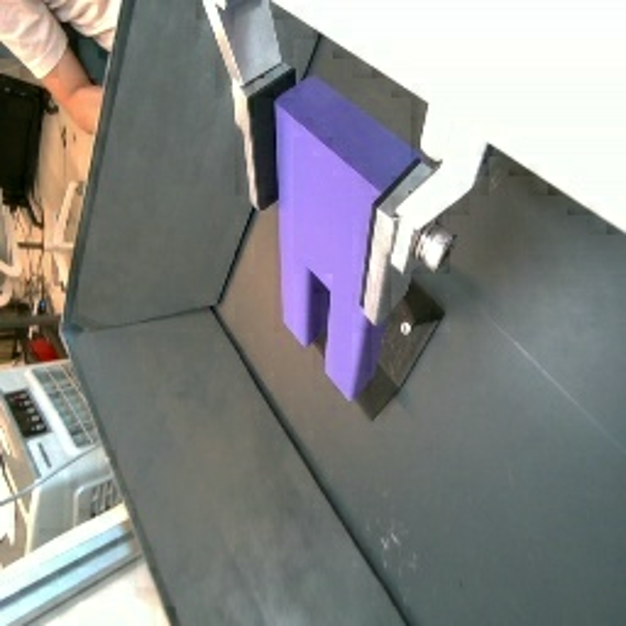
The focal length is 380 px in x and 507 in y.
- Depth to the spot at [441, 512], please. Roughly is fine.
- Its depth is about 0.39 m.
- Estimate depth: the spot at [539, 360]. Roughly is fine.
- 0.33 m.
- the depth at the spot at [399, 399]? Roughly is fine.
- It's roughly 0.41 m from the lens.
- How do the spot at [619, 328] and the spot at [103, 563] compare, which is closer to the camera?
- I'd say the spot at [619, 328].
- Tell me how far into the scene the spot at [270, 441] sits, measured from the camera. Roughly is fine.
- Around 0.51 m.
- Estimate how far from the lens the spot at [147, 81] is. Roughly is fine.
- Looks like 0.47 m.
